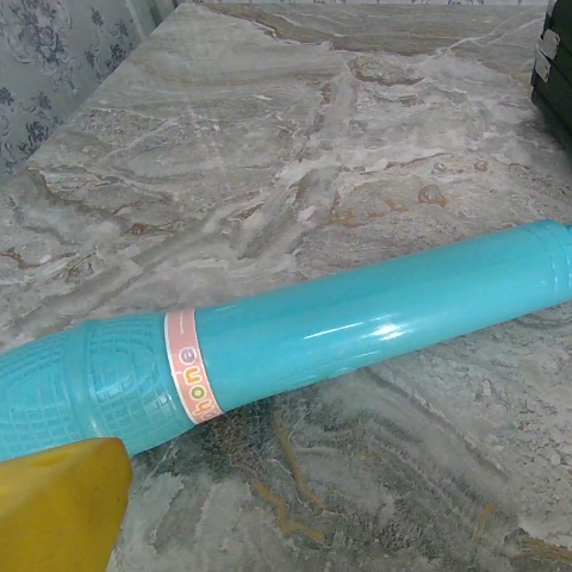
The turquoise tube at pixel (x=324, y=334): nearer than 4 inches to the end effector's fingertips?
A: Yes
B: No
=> A
